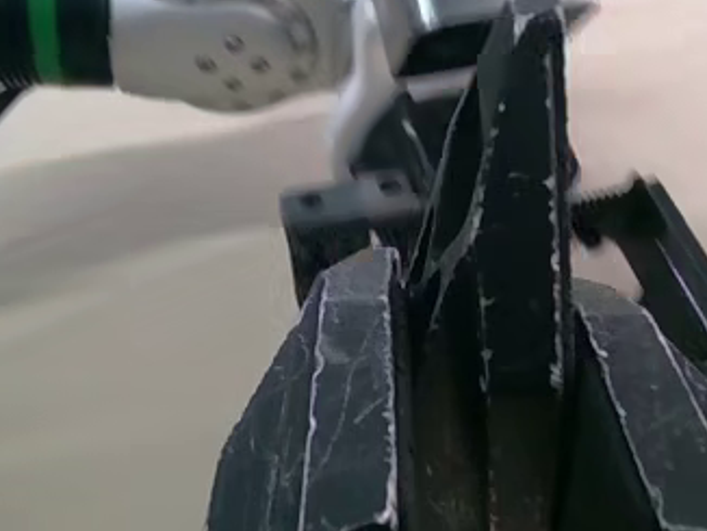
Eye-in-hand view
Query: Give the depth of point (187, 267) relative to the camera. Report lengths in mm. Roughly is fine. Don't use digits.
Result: Two hundred ninety-eight millimetres
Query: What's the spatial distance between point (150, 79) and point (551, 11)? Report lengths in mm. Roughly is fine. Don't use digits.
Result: Two hundred twenty-nine millimetres
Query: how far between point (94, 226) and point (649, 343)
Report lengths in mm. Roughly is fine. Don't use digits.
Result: Two hundred seventy-three millimetres
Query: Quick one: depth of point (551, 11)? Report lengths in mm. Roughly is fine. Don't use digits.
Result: Seventy millimetres
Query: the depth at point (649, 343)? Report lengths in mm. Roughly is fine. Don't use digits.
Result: Seventy-three millimetres
